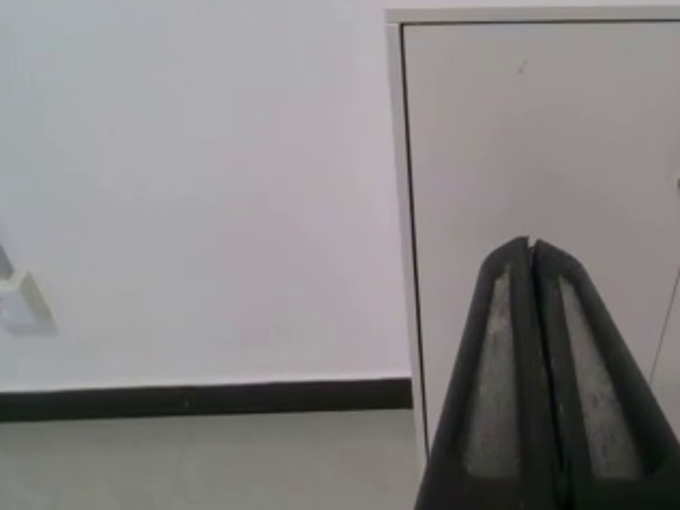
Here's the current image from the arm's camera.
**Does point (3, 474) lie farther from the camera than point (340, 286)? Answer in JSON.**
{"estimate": true}

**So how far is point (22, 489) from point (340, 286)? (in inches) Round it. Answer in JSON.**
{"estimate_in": 22}

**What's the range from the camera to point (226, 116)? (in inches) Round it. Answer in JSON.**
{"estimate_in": 32}

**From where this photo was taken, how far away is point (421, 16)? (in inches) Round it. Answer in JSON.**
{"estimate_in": 18}

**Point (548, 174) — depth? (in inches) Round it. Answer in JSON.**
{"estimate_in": 20}

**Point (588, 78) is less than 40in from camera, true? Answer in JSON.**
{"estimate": true}

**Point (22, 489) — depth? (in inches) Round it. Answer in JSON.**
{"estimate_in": 43}

